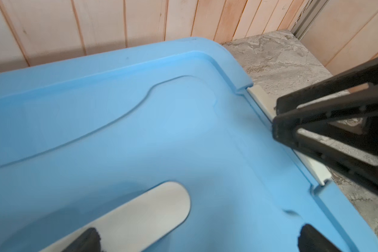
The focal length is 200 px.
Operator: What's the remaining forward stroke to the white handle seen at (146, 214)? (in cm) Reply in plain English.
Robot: In the pointing direction, the distance still to close between the jaws and the white handle seen at (146, 214) is 1.7cm.
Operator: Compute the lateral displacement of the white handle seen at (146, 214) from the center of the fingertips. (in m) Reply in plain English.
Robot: The TCP must translate sideways to align with the white handle seen at (146, 214), by 0.027m left.
